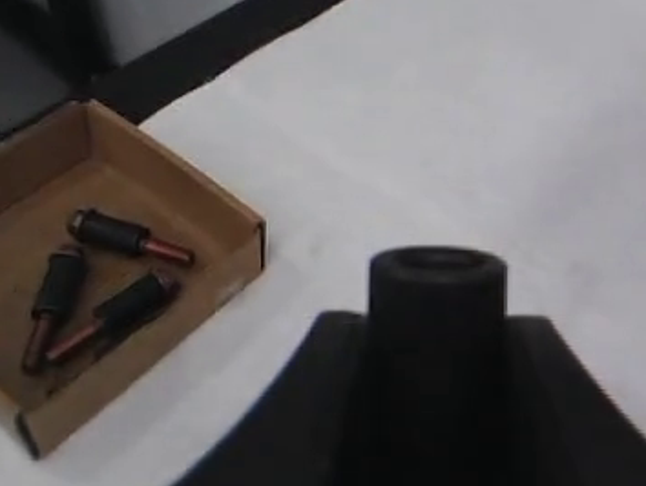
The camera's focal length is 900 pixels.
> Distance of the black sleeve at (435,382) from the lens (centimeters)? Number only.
10.6
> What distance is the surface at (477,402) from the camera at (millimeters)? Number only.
108
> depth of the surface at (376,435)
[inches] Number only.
4.4
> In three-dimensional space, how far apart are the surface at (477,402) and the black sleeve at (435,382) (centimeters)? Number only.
0.6
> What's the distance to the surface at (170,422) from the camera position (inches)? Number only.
18.6
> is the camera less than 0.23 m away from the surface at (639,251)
Nope.
